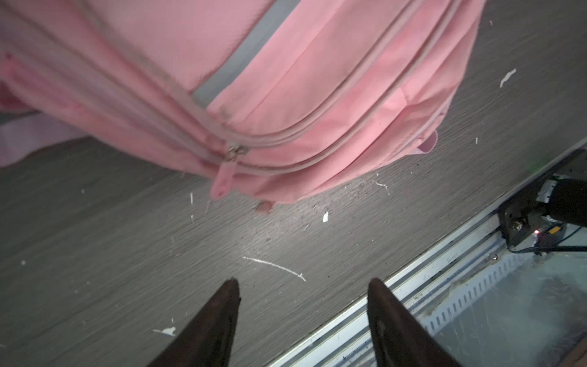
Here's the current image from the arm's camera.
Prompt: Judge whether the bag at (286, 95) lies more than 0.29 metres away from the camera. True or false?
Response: false

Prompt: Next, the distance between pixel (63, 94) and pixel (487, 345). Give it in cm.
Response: 58.3

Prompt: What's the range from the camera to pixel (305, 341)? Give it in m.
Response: 0.243

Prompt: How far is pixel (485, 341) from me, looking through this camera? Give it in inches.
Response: 13.2

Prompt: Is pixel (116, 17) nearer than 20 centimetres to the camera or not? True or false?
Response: true

